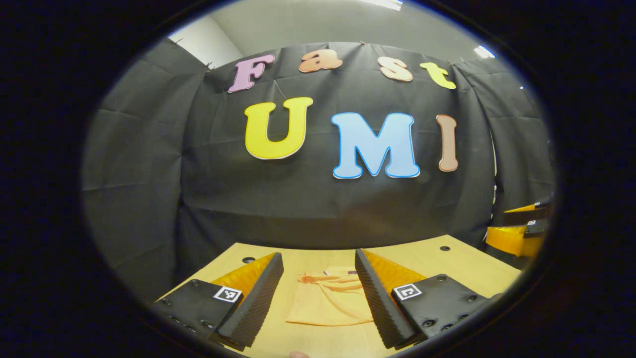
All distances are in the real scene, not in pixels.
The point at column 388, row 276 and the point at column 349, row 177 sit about 0.571 m from each other.
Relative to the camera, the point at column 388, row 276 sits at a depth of 0.084 m.
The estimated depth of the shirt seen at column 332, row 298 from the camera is 0.332 m.
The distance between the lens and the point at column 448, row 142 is 0.571 m.
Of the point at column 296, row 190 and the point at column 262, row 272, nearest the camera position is the point at column 262, row 272.
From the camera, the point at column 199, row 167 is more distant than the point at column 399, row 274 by 0.614 m.
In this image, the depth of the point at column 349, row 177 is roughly 0.640 m.
